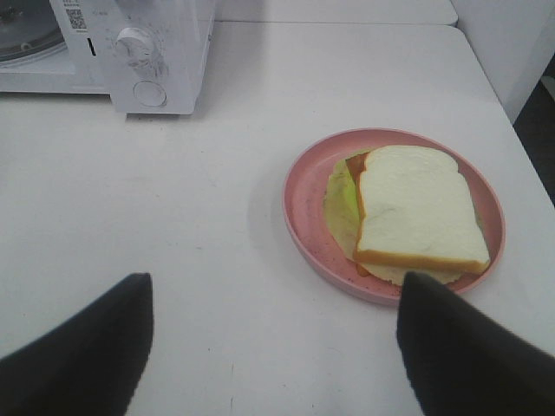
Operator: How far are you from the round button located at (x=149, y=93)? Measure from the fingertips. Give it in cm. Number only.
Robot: 42.8
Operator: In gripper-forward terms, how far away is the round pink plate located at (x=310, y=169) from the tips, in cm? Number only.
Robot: 34.3
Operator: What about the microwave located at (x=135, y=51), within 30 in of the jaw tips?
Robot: Yep.
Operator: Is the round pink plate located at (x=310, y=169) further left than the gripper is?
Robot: Nope.
